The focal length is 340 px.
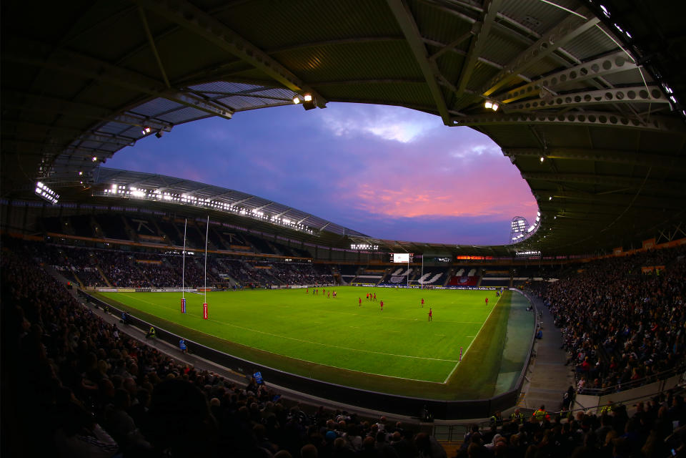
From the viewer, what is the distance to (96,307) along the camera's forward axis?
30672 millimetres

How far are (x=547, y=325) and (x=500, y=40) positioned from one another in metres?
27.9

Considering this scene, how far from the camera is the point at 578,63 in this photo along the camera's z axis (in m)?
9.77

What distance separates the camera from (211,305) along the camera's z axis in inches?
1575

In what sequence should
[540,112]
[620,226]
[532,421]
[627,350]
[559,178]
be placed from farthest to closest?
[620,226] > [559,178] > [627,350] > [540,112] > [532,421]

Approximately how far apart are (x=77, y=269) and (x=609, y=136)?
62543 millimetres

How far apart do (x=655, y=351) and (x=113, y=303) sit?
43319 millimetres

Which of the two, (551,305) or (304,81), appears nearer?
(304,81)

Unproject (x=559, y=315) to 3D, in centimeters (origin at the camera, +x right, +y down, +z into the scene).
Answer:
(1923, 772, 3053)

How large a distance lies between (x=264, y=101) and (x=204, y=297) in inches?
1619

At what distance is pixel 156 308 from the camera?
116 ft

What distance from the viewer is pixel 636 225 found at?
1348 inches

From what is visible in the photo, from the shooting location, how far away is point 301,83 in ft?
39.9

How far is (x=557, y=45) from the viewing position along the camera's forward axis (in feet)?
27.0

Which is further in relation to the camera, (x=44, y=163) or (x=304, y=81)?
(x=44, y=163)

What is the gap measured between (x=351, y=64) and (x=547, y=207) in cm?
2469

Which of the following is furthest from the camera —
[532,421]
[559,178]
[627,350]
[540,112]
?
[559,178]

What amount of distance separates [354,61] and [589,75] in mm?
6556

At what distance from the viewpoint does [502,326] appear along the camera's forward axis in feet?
103

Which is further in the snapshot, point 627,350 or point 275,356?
point 275,356

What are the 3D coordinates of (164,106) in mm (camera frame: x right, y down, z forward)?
(-8313, -5681, 16000)

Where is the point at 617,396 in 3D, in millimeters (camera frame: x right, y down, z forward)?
(9795, 5989, 12266)

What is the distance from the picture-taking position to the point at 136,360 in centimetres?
1080
